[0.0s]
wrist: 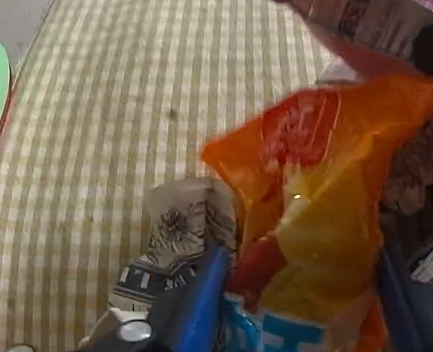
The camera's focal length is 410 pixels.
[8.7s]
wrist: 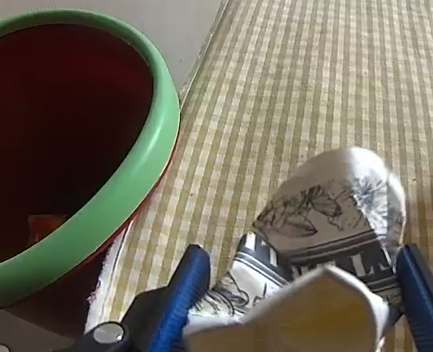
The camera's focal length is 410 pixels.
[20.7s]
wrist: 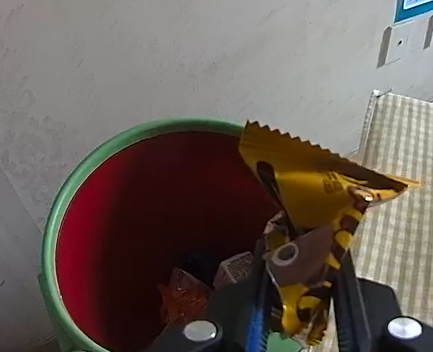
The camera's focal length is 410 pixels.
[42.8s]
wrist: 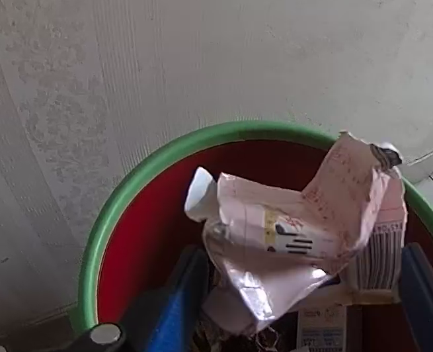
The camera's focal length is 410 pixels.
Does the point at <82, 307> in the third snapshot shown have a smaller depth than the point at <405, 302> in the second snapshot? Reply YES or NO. NO.
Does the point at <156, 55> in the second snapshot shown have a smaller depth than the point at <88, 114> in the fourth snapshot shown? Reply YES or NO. YES.
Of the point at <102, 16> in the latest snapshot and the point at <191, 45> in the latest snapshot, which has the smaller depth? point at <102, 16> in the latest snapshot
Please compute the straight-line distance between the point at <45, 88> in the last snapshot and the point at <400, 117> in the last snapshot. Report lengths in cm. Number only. 56.0
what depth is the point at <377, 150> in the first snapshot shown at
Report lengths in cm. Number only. 10.3
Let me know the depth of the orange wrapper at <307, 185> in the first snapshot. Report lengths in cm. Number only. 11.3
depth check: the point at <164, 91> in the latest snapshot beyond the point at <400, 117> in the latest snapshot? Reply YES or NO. NO.
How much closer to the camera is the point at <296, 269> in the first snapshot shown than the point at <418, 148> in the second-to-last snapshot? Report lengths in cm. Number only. 26.6
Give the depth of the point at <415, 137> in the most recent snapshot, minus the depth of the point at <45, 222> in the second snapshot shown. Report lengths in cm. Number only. 30.2
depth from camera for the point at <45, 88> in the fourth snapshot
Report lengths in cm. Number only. 32.8
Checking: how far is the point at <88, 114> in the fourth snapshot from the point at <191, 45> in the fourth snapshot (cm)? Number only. 11.6
